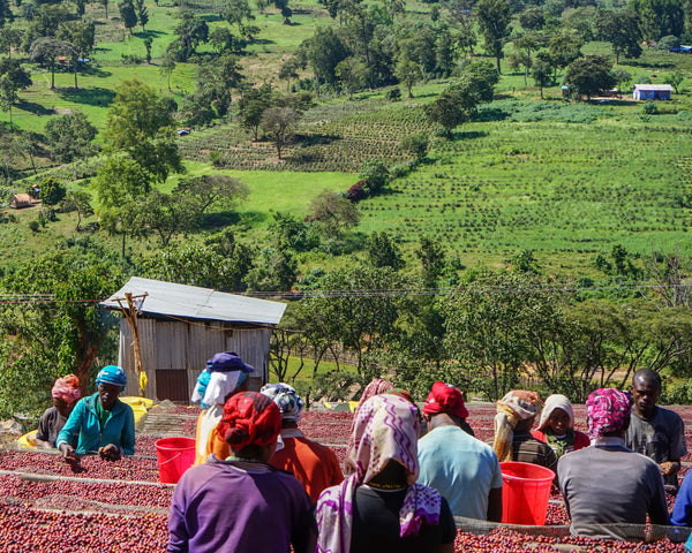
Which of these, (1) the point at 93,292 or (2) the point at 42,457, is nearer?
(2) the point at 42,457

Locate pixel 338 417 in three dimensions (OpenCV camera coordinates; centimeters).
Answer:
(-14, 256, 1483)

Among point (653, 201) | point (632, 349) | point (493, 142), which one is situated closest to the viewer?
point (632, 349)

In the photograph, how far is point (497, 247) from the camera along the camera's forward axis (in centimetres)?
5309

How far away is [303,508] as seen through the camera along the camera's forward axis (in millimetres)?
3564

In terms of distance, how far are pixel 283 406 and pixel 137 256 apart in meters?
51.0

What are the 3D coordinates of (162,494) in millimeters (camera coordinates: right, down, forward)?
(-1367, 1624, 6094)

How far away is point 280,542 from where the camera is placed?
3.50m

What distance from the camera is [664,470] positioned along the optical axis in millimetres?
5949

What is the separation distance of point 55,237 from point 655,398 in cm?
5808

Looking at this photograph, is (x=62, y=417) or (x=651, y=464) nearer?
(x=651, y=464)

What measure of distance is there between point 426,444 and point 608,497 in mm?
1050

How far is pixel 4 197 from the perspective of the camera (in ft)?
225

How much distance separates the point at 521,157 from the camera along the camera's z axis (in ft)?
238

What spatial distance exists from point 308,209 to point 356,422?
59316mm

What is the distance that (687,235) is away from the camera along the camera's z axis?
174ft

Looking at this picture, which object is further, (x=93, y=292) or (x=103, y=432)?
(x=93, y=292)

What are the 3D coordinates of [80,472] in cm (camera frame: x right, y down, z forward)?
(-216, 159, 665)

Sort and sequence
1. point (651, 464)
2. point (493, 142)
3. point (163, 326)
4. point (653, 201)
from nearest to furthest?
point (651, 464), point (163, 326), point (653, 201), point (493, 142)

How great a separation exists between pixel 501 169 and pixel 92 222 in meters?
33.5

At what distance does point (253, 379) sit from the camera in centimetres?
1995

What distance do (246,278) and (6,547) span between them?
42.5 meters

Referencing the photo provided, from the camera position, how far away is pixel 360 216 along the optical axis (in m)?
60.3
